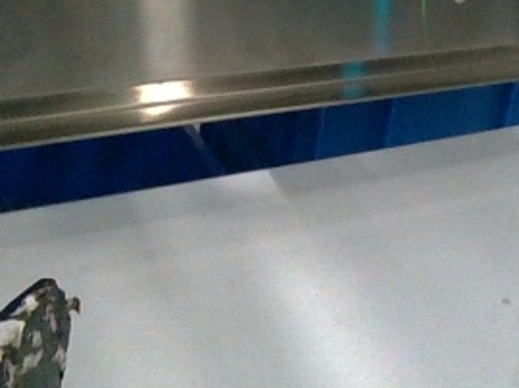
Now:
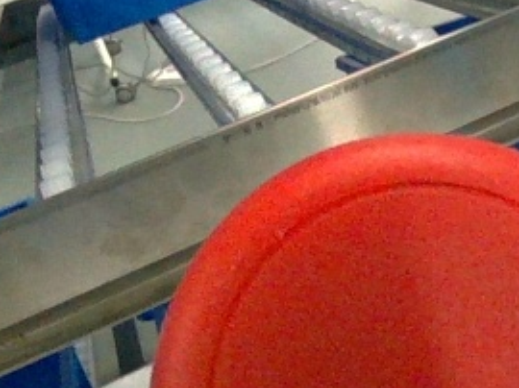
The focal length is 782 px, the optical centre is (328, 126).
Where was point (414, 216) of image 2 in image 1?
moved
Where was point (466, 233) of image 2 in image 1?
moved
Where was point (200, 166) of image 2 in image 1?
[68, 8]
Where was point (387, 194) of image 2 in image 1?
moved
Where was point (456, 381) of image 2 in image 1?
moved
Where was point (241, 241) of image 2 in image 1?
moved
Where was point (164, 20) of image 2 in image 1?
out of view
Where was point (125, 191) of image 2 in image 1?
out of view
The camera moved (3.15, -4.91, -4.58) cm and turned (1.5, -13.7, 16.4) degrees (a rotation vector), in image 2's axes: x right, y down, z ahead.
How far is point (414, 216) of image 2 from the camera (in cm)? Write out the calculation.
Same point in image 1: it moved, so can't triangulate
Depth by eye: about 7.0 cm
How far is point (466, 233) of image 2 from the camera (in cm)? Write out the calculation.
Same point in image 1: it moved, so can't triangulate
Depth by eye: about 7.0 cm
